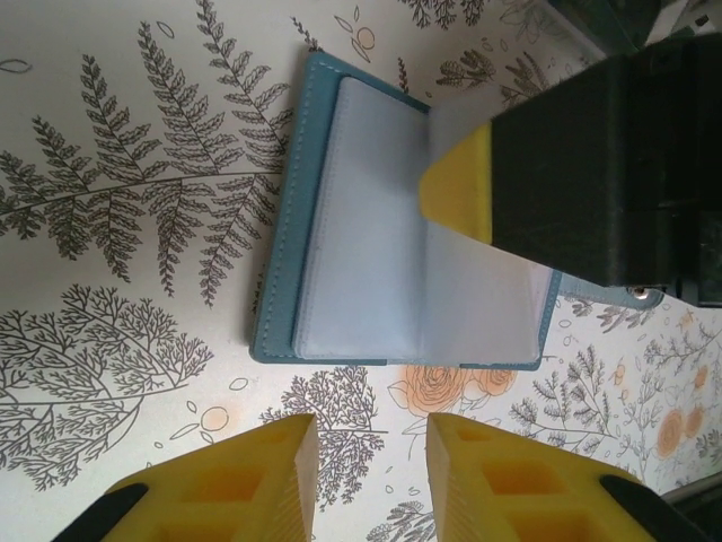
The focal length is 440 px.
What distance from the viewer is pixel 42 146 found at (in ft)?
0.376

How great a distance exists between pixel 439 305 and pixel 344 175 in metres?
0.062

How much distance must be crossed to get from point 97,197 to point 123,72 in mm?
35

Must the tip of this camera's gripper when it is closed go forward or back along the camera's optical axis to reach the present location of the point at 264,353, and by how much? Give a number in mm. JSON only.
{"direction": "forward", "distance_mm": 53}

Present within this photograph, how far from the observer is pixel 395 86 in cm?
16.8

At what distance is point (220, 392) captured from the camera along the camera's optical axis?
149 millimetres

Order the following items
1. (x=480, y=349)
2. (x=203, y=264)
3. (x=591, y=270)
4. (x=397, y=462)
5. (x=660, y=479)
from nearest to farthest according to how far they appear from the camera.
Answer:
(x=591, y=270)
(x=203, y=264)
(x=480, y=349)
(x=397, y=462)
(x=660, y=479)

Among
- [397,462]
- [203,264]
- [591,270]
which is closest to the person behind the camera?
[591,270]

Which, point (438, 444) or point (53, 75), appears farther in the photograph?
point (53, 75)

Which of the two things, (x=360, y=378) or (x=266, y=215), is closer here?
(x=266, y=215)

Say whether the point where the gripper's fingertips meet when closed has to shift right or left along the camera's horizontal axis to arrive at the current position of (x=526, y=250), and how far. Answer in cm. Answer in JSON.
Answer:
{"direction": "right", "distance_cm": 4.3}

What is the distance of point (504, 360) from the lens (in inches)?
6.97

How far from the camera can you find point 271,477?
0.214 feet

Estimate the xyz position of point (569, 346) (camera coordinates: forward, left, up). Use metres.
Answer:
(0.253, -0.118, -0.043)

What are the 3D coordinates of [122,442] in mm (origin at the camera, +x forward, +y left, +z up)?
(135, 75, -53)

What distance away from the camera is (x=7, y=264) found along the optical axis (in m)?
0.114

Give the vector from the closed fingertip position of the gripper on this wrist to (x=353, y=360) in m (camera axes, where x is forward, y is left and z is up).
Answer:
(0.072, 0.006, 0.001)

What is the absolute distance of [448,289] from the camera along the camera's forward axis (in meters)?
0.170

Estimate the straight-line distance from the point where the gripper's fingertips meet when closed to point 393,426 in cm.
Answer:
10.4

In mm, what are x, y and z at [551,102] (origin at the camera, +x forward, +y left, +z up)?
(116, -49, 45)

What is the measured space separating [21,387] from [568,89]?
167mm

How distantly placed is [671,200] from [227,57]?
5.17 inches

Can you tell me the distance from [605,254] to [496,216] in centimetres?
3.0

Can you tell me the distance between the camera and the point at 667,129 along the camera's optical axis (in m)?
0.109

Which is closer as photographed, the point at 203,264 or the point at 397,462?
the point at 203,264

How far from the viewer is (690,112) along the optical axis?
0.106 meters

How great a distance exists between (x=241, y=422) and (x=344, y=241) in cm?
7.4
